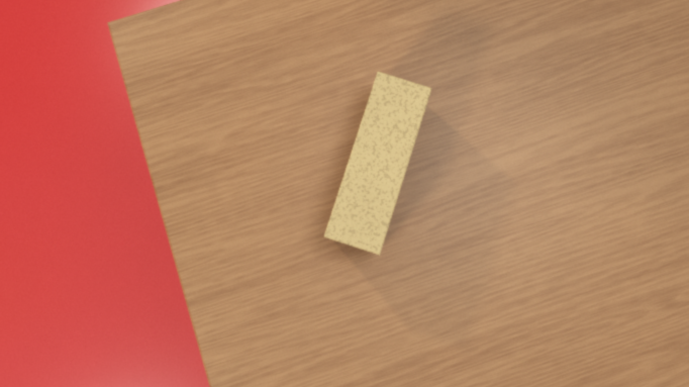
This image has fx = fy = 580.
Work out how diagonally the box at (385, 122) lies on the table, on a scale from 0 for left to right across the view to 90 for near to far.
approx. 72 deg
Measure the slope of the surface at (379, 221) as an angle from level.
approx. 0 deg
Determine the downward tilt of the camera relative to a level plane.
approx. 87 deg
